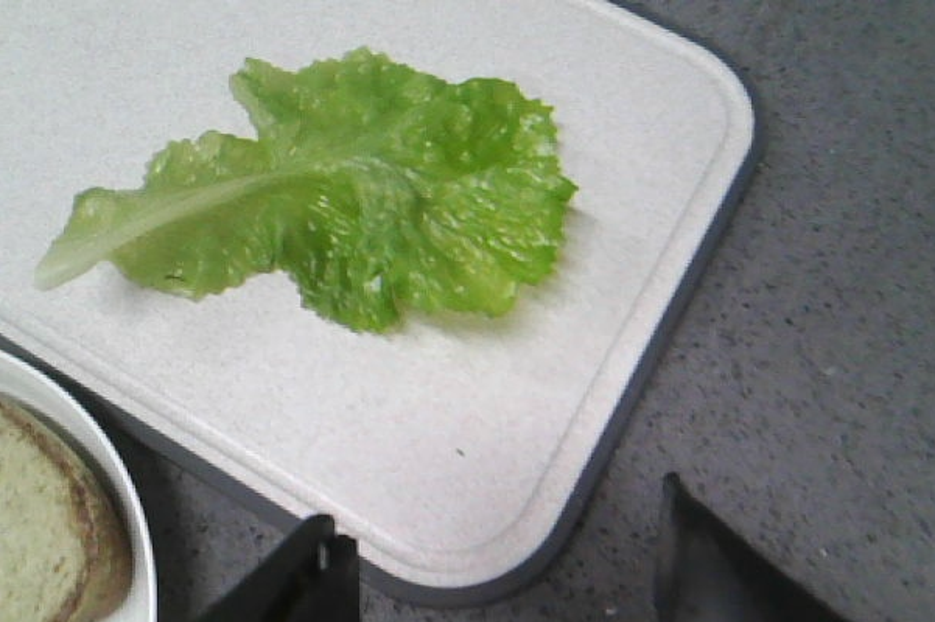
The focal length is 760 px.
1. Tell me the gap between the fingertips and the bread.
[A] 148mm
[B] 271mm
[A] 148mm
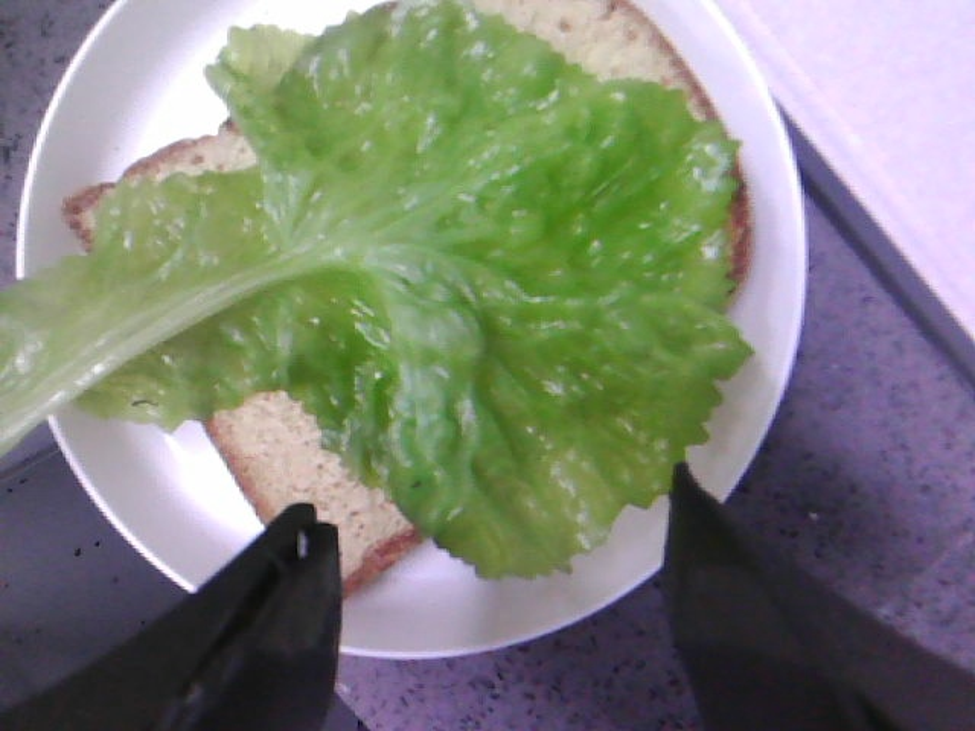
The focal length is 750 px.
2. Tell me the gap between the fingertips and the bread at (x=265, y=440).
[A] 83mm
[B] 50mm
[A] 83mm
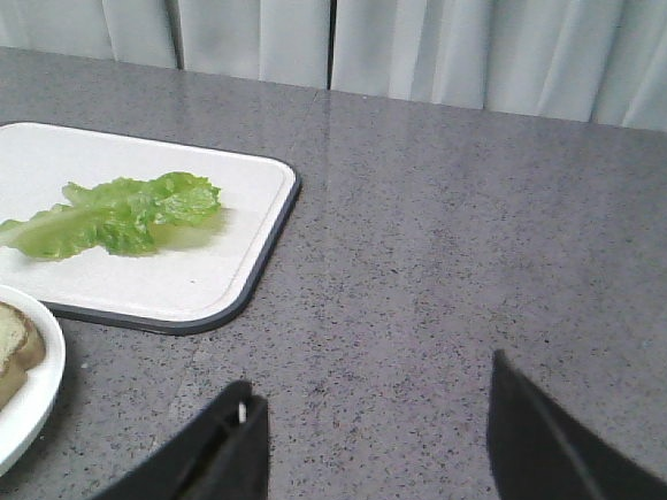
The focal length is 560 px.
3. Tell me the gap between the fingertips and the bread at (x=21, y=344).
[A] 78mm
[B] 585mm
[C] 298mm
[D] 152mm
[C] 298mm
